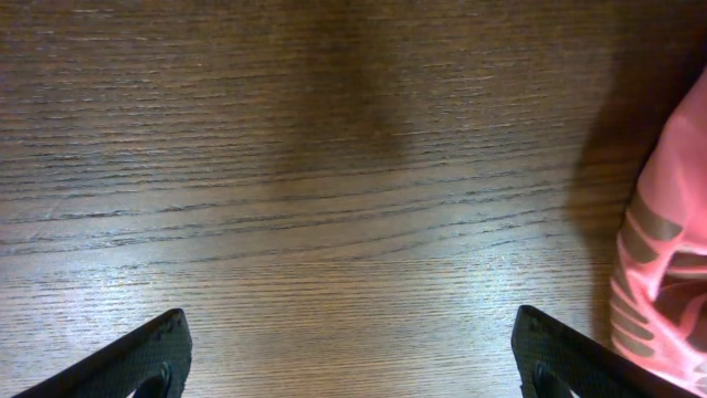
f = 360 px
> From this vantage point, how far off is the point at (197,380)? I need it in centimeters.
~15 cm
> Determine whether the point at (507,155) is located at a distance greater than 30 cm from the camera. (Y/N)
N
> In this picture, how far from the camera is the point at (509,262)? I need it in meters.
~0.14 m
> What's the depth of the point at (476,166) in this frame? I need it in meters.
~0.12 m
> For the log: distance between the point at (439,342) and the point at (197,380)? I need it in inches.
~4 in
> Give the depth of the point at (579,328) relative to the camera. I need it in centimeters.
~16 cm
